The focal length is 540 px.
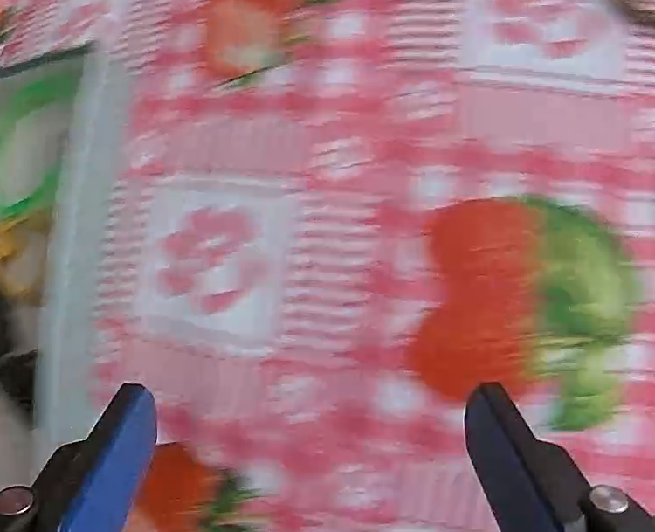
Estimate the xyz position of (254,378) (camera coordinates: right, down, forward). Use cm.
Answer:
(-2.8, 4.4, 20.6)

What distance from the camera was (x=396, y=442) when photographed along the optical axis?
0.187 m

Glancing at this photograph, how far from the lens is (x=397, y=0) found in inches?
8.53

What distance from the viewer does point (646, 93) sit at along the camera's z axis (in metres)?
0.179

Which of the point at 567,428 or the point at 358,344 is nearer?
the point at 567,428

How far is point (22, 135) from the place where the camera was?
0.263 metres

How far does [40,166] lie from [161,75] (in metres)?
0.081

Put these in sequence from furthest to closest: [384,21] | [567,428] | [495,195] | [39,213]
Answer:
[39,213] > [384,21] > [495,195] > [567,428]

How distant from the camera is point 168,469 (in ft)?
0.690

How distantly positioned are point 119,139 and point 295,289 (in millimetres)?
117

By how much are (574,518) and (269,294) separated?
156 millimetres

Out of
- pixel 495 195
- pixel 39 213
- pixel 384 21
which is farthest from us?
pixel 39 213

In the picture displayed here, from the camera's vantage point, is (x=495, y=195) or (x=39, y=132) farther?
(x=39, y=132)

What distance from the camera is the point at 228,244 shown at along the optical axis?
219mm

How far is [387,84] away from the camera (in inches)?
8.32

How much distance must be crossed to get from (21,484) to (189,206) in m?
0.167

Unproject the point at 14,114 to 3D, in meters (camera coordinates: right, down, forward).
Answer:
(-0.179, -0.087, 0.262)

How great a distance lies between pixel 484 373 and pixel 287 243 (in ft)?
0.296

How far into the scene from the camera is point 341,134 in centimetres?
21.3

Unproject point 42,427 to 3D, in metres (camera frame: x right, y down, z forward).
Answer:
(-0.117, 0.067, 0.193)

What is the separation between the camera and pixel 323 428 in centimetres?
19.5

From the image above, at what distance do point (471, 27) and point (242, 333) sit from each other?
15.8 centimetres

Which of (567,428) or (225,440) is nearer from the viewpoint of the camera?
(567,428)
